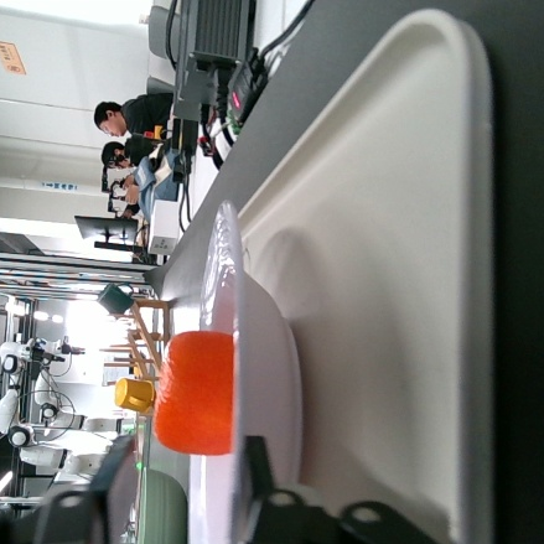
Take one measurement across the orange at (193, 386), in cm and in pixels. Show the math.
Real size ≈ 6.2 cm
Endpoints: (193, 331), (193, 454)
Size in pixels = 454 - 331 = 123 px
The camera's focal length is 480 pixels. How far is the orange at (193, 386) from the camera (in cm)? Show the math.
Distance from the camera = focal length × real size / size in pixels = 480 × 6.2 / 123 = 24.2 cm
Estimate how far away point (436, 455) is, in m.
0.124
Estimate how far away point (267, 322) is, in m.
0.190
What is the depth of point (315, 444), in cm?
20.3
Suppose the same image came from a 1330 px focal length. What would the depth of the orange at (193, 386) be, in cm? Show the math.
Distance from the camera = focal length × real size / size in pixels = 1330 × 6.2 / 123 = 67.0 cm
